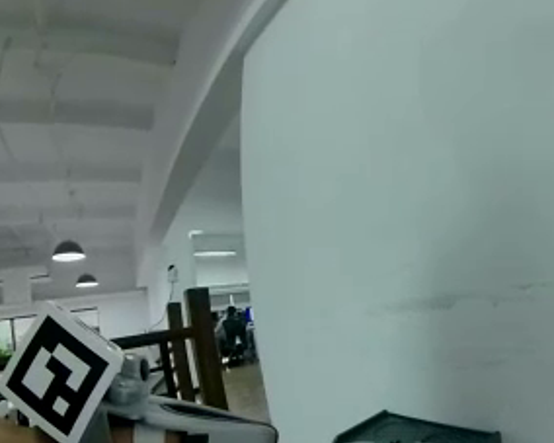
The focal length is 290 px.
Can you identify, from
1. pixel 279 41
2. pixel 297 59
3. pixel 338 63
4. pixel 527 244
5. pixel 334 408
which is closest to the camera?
pixel 527 244

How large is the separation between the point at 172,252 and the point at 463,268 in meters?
5.219

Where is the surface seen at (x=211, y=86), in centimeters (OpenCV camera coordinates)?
(-33.8, -64.9, 152.9)

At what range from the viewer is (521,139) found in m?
0.298

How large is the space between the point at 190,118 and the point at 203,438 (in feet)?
6.312

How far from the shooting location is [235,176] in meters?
4.964

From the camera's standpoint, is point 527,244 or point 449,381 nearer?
point 527,244

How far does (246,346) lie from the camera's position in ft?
17.939

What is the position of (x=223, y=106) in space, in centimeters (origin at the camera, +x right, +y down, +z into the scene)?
(-30.2, -61.0, 169.2)

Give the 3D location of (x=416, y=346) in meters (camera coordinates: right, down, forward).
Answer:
(0.217, 0.200, 0.411)

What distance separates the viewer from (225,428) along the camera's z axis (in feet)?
0.610

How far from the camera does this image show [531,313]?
25.5 cm

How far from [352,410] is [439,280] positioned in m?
0.371

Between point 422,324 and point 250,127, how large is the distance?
2.957ft

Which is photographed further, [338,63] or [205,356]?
[205,356]

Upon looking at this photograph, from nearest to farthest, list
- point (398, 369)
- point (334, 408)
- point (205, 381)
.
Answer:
point (398, 369) → point (334, 408) → point (205, 381)

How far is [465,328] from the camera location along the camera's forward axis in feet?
1.104

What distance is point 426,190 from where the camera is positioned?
42.8 centimetres

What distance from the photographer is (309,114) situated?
2.497ft

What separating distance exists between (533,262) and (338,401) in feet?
1.703

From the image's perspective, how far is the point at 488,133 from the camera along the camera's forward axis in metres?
0.342

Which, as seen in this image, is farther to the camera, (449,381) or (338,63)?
(338,63)

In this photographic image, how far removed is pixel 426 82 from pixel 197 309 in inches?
79.69
